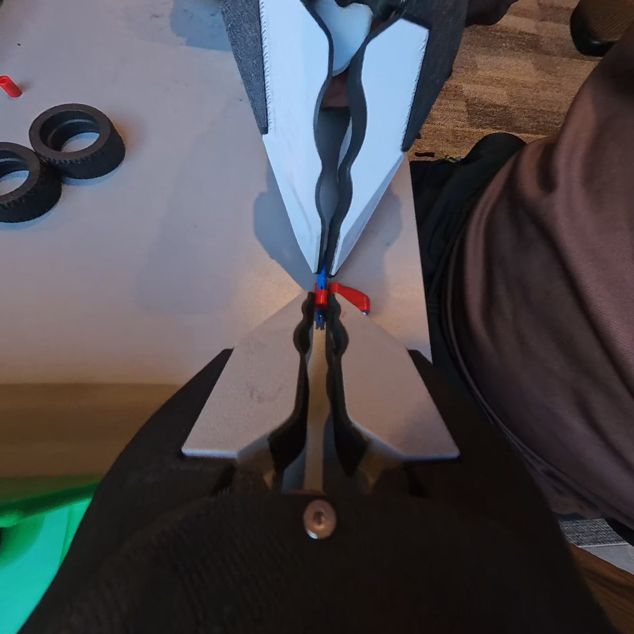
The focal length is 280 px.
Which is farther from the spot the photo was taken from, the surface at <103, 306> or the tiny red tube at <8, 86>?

The tiny red tube at <8, 86>, I'd say.

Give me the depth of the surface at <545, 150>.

It's roughly 21.8 cm from the lens.

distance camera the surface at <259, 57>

Estimated at 10.6 cm.

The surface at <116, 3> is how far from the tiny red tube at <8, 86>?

Just about 10.7 cm.

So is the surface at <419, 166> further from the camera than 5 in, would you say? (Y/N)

Y.

